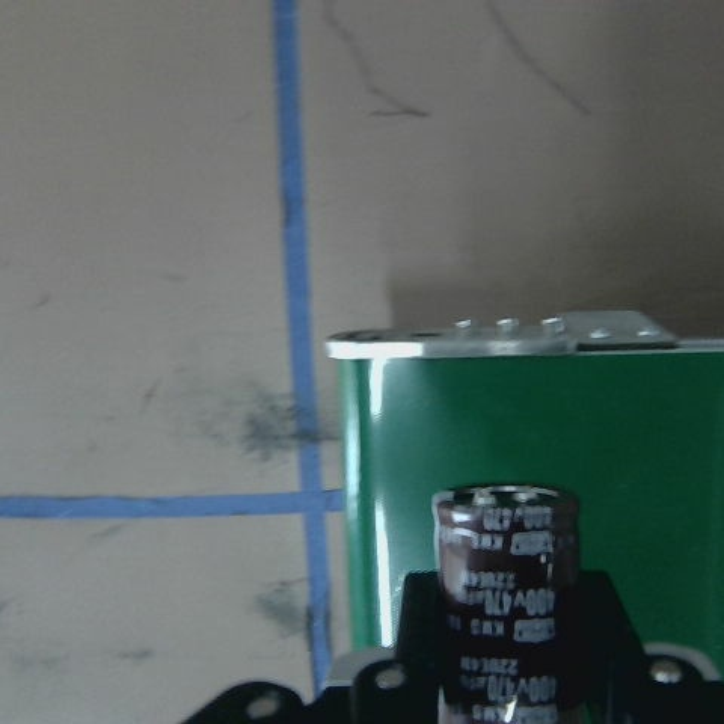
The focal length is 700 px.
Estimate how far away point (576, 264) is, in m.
0.297
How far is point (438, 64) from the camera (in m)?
0.286
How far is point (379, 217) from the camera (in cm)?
29.9
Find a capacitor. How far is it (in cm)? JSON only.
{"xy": [509, 551], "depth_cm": 11.6}
